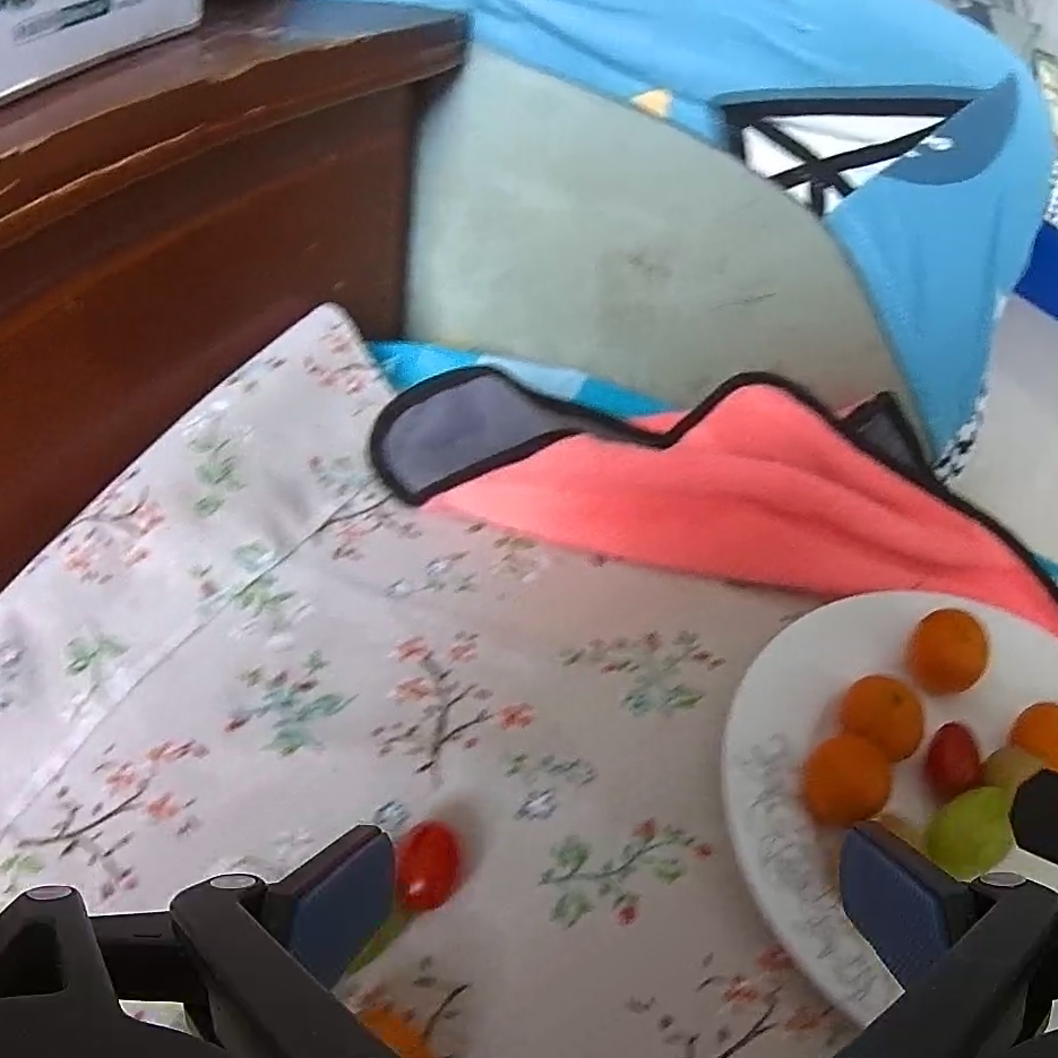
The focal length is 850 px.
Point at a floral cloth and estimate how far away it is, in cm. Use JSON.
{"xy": [250, 655], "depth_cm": 28.4}
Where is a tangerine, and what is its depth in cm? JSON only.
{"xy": [878, 707], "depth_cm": 27.9}
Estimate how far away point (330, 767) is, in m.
0.258
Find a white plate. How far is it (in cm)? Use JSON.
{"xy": [784, 707], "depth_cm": 29.5}
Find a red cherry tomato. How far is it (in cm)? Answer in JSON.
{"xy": [432, 850], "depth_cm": 23.2}
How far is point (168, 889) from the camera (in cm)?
22.1
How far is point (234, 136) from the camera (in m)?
0.248
